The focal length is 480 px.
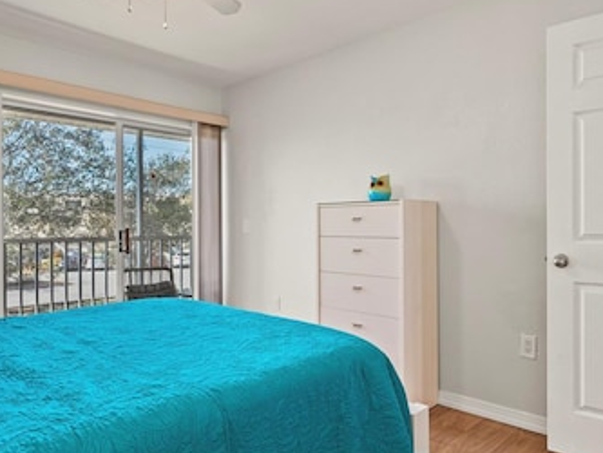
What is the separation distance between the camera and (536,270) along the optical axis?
2.56 meters

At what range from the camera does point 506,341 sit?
268 cm

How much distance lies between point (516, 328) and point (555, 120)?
3.74 feet

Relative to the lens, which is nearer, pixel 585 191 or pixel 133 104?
pixel 585 191

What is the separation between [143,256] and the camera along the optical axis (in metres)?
4.19

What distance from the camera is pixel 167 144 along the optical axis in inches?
171

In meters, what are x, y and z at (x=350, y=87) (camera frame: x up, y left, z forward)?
(1.03, -0.37, 3.51)

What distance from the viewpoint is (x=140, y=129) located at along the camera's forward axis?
13.5 ft

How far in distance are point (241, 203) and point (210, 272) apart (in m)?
0.70

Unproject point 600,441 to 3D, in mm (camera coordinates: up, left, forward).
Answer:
(-954, -1334, 2132)

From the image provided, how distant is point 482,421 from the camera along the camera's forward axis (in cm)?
271

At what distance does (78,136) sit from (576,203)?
11.6 feet

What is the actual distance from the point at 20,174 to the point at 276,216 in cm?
198

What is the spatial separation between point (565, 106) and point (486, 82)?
0.61m

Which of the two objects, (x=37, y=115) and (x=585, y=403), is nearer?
(x=585, y=403)

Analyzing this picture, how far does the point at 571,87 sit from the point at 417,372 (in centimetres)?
171

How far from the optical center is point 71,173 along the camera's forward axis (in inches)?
151

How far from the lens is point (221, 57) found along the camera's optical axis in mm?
3750

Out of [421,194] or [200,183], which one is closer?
[421,194]

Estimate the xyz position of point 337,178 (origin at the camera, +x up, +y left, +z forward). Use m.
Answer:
(0.37, -0.28, 3.64)

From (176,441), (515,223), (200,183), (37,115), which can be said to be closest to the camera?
(176,441)

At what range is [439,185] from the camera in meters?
2.98

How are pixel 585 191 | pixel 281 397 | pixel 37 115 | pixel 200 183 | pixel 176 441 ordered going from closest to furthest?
pixel 176 441 → pixel 281 397 → pixel 585 191 → pixel 37 115 → pixel 200 183
